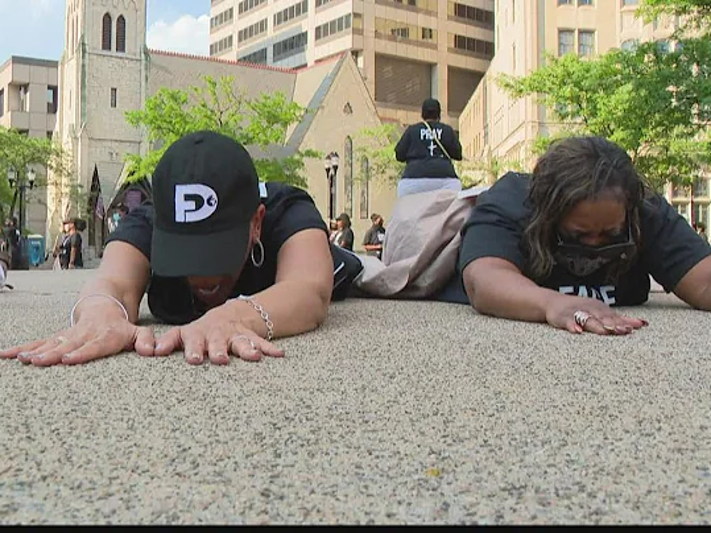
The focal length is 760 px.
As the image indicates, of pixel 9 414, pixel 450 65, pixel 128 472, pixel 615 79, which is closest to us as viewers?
pixel 128 472

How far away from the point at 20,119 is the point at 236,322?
73.4 metres

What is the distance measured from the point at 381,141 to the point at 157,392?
4077 cm

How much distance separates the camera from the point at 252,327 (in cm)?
242

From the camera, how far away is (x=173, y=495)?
3.74 ft

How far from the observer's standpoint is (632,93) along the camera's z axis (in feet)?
52.0

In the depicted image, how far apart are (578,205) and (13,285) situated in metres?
6.73

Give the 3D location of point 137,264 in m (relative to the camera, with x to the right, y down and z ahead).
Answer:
(-0.79, -0.01, 2.79)

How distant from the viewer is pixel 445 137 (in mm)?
7520

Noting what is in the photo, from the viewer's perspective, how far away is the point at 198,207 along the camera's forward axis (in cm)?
228

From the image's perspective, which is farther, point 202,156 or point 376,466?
point 202,156

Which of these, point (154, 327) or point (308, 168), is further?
point (308, 168)

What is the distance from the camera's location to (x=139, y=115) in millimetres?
28983

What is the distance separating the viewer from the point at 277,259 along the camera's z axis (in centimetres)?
284

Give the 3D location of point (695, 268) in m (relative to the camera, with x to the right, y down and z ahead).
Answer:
(1.47, 0.01, 3.24)

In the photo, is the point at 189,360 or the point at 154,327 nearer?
the point at 189,360

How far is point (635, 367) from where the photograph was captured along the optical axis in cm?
210

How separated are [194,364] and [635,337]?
152 cm

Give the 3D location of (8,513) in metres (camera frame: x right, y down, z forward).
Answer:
(-0.48, 0.35, 1.07)

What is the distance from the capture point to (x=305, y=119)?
43914 mm

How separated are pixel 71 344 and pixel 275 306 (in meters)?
0.64

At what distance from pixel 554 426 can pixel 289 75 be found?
51.2m

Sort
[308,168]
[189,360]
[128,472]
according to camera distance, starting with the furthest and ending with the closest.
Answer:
[308,168]
[189,360]
[128,472]
